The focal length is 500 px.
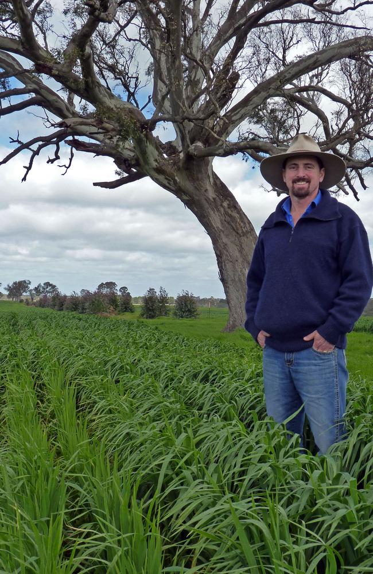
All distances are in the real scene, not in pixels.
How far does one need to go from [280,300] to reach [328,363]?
535mm

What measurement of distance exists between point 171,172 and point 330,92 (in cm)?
615

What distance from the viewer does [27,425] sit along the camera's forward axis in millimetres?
4480

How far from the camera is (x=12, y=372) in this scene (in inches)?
289

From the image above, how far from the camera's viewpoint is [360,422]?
4.03 metres

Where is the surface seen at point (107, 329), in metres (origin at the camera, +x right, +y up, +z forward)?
(-1.98, -1.05, 12.59)

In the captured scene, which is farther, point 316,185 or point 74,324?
point 74,324

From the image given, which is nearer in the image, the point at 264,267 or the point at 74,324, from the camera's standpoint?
the point at 264,267

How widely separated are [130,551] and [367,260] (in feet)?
7.76

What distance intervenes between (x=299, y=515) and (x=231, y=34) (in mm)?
14813

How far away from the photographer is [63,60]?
39.5ft

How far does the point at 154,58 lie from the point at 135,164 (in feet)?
10.4

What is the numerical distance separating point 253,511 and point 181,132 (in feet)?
41.5

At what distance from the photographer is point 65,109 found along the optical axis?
14898mm

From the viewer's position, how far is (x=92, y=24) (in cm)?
1078

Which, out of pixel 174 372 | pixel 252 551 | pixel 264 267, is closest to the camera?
pixel 252 551

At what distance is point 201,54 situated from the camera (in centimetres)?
1502

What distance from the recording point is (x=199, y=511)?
269cm

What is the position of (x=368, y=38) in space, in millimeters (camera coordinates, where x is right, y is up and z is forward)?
(5144, 7045, 14281)

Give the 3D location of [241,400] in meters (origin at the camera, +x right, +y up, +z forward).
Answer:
(0.53, -1.09, 4.87)

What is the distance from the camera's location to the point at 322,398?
11.3 feet

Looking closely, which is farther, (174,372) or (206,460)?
(174,372)

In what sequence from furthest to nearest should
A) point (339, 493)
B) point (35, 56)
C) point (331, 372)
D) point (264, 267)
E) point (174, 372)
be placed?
point (35, 56), point (174, 372), point (264, 267), point (331, 372), point (339, 493)
